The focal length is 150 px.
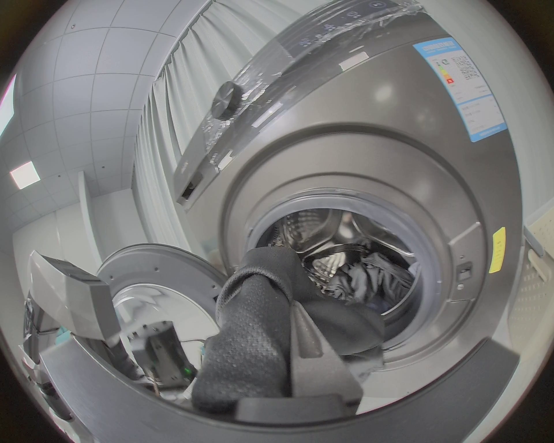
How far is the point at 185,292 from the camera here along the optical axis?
0.269 m

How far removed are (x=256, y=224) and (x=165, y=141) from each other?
5.640ft

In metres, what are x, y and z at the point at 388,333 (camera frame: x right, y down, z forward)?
(0.201, 0.203, 0.188)

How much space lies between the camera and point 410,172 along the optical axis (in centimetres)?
11.4

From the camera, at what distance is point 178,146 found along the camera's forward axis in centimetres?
114.8

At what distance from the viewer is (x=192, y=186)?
0.307 m

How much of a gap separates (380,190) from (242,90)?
0.740 feet

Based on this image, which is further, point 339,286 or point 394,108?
point 339,286

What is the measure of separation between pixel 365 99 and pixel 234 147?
0.182m

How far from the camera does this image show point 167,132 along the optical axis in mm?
1180

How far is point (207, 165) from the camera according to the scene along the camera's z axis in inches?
10.01

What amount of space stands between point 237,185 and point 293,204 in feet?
0.345

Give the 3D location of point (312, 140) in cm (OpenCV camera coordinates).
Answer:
(4.0, -9.2, 15.5)

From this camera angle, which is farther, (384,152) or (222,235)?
(222,235)

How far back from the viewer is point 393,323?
0.200 m

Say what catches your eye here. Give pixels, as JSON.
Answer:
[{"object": "garment", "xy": [254, 334]}]

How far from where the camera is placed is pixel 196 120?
93.2cm

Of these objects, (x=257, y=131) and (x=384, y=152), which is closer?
(x=384, y=152)
